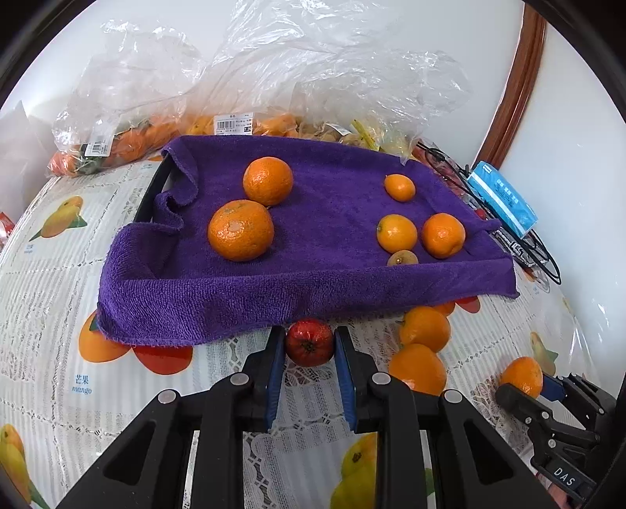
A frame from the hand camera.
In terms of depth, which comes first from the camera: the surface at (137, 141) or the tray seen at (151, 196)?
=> The tray seen at (151, 196)
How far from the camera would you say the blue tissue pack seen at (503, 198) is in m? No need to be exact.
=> 0.31 m
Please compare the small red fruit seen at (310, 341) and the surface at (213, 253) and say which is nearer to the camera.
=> The small red fruit seen at (310, 341)
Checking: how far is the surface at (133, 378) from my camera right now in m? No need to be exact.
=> 0.09 m
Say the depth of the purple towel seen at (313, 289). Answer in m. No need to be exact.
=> 0.12 m
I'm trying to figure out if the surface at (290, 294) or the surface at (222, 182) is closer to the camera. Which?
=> The surface at (290, 294)
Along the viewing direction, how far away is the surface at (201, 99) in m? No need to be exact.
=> 0.21 m
